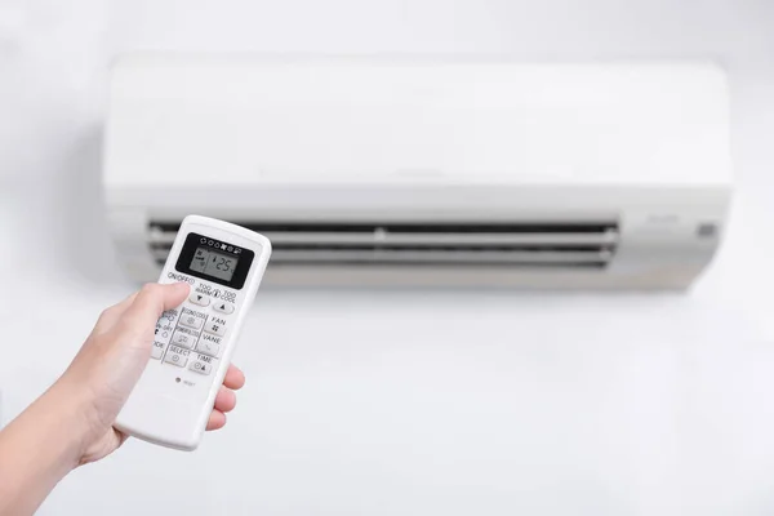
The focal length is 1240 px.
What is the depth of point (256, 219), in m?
1.58
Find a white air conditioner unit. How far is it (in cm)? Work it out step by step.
Pixel: (425, 168)
Edge pixels: (105, 158), (729, 183)
Apparent size = √((729 - 105)² + (183 - 158)²) = 625 px
Actual size ≈ 78.2 cm
Depth = focal length × actual size / apparent size = 1240 × 78.2 / 625 = 155.1 cm
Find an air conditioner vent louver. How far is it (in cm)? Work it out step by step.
Pixel: (423, 244)
Edge pixels: (148, 240), (617, 244)
Apparent size = √((617 - 148)² + (244 - 240)²) = 469 px
Actual size ≈ 60.6 cm
Depth = focal length × actual size / apparent size = 1240 × 60.6 / 469 = 160.2 cm
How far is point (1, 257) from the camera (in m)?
1.69
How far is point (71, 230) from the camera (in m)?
1.71
